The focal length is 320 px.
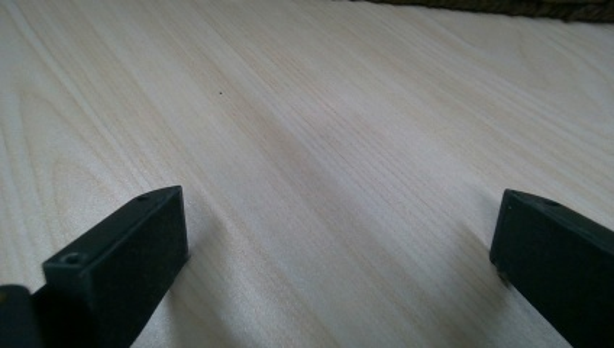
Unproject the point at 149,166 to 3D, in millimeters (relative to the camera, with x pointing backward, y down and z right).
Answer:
(-110, -3, -55)

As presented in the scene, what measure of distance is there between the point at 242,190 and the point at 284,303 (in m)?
0.038

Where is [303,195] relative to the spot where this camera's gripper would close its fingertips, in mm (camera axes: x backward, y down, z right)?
(7, 1, -10)

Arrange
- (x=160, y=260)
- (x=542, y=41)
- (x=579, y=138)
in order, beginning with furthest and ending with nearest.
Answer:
(x=542, y=41), (x=579, y=138), (x=160, y=260)

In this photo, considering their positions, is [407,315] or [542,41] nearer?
[407,315]

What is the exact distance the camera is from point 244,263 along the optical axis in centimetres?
9.5

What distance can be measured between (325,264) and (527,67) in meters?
0.120

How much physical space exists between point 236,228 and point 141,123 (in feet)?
0.188

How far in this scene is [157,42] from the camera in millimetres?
139

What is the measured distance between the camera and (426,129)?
11.7 centimetres

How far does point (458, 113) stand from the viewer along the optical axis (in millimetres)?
121

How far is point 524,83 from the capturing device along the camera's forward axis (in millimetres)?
128

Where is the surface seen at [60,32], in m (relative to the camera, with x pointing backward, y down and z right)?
(-0.142, -0.064, -0.112)

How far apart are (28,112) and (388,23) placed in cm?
15.4

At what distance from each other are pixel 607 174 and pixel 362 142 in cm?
8.5

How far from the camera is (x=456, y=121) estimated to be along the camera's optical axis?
0.391 feet

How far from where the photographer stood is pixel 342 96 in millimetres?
125

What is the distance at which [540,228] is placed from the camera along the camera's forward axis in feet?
0.217

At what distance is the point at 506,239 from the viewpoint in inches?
3.05

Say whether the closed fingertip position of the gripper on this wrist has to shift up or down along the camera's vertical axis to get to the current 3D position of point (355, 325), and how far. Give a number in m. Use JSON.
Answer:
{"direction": "down", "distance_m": 0.035}

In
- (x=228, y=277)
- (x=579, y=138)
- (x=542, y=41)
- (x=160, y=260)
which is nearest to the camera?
(x=160, y=260)

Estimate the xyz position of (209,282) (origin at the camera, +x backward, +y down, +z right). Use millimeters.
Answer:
(-92, 32, -29)

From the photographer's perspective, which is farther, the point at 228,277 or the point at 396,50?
the point at 396,50

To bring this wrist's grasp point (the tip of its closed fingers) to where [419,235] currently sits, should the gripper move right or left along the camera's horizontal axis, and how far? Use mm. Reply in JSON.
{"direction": "right", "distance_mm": 27}

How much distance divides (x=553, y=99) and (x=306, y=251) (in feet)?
0.379

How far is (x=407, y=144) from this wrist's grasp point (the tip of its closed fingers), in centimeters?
3.3

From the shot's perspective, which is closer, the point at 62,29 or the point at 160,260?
the point at 160,260
